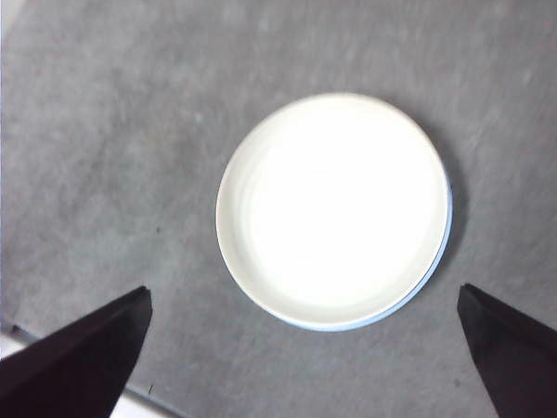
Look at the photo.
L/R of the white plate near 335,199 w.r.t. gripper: Right
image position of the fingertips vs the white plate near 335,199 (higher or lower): Lower
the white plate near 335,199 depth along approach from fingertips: 24.9 cm
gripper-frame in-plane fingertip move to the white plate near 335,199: 2.8 cm to the right; 6.6 cm down
